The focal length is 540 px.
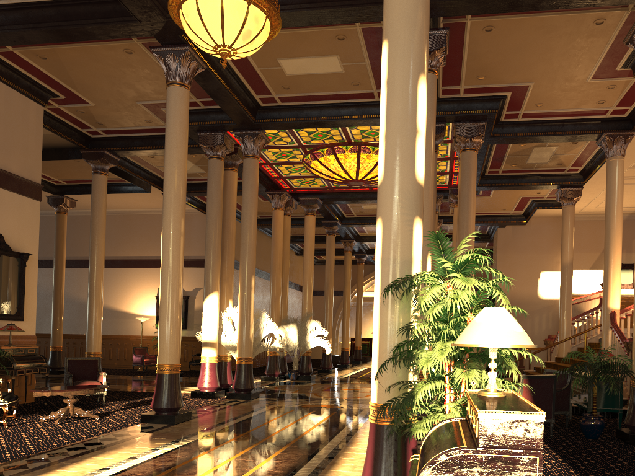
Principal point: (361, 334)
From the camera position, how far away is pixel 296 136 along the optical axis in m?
12.9

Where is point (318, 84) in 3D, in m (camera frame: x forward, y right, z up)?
(10.26, -0.86, 4.75)

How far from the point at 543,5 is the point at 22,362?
10140mm

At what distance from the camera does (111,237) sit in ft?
70.5

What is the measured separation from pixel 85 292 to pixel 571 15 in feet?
65.2

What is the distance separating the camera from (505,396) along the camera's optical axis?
8.73 feet

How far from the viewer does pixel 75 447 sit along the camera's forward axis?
658 centimetres

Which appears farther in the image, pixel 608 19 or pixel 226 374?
pixel 226 374

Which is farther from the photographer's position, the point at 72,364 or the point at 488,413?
the point at 72,364

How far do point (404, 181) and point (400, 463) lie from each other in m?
2.03

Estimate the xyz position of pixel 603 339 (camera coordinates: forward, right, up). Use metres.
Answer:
(11.69, 5.27, -0.12)

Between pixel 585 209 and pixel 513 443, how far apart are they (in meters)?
20.1

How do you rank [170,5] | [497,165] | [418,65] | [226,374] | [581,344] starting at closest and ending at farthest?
1. [418,65]
2. [170,5]
3. [226,374]
4. [497,165]
5. [581,344]

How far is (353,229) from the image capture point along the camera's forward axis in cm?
2376

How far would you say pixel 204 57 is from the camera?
8.90m

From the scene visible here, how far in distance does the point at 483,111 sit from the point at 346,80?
2.81 meters

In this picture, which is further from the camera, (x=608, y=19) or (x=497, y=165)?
(x=497, y=165)

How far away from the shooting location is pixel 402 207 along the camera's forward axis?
3.89 metres

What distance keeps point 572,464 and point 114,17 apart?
8738 mm

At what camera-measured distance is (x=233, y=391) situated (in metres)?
12.1

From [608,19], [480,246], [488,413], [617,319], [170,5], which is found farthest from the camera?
[480,246]

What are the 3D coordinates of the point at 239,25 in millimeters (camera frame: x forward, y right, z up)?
(5531, -1285, 3164)

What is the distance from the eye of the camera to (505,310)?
2.67m
